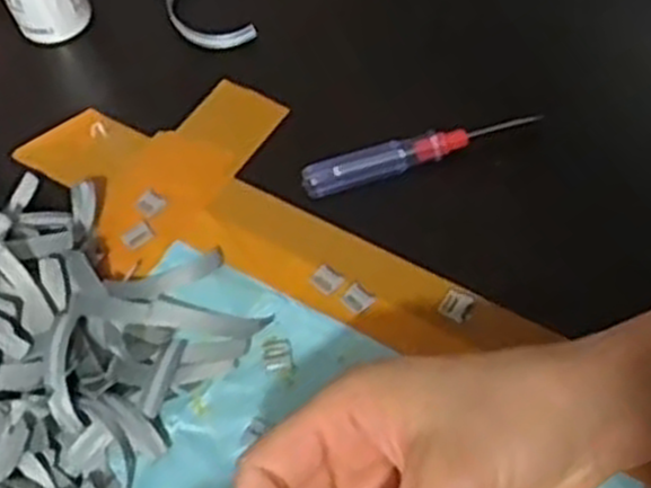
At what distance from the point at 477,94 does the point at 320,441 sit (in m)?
0.512

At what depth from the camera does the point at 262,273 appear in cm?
41.8

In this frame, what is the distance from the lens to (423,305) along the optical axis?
0.401 meters

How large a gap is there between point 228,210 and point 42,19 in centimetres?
15.5

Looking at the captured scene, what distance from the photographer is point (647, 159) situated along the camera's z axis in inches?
27.07

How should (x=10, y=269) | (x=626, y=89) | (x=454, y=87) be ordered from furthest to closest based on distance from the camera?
(x=454, y=87)
(x=626, y=89)
(x=10, y=269)

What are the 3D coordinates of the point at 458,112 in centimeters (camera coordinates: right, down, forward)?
(11.8, -11.7, 78.5)

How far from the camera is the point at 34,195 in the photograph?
1.468 ft

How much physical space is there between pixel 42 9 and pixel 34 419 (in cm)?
22.5

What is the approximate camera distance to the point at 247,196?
1.441ft

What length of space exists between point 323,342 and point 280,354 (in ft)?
0.062

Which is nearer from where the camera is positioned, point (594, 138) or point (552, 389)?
point (552, 389)

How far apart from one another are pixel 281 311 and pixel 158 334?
0.173 ft

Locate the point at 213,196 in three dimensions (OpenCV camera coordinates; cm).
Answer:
(-5.3, -2.3, 44.1)

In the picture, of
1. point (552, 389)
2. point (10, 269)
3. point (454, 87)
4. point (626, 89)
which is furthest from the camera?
point (454, 87)

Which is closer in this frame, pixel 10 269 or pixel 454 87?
pixel 10 269

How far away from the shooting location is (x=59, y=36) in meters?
0.500

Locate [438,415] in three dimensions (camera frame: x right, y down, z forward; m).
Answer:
(0.037, 0.055, 0.298)

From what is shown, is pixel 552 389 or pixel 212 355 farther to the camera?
pixel 212 355

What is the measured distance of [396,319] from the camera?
0.399 metres

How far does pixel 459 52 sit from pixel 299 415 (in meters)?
0.514

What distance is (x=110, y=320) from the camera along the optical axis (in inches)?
15.80

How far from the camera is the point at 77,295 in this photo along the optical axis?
396 mm
